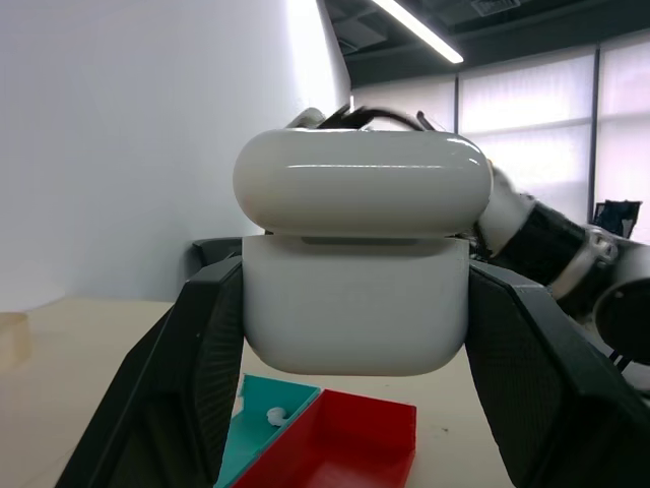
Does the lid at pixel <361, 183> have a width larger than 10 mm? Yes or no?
yes

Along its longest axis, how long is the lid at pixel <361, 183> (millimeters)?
51 mm

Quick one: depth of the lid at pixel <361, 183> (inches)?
3.0 in

